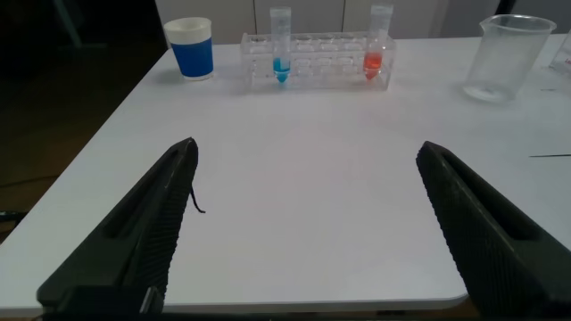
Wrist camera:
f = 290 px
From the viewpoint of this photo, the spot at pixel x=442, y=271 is 23cm away.
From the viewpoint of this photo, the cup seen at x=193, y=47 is 48cm away.
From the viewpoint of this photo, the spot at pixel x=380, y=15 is 42cm away.
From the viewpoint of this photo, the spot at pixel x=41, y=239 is 27cm away.
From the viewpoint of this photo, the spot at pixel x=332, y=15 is 129cm away.
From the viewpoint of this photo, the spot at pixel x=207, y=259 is 25cm away.
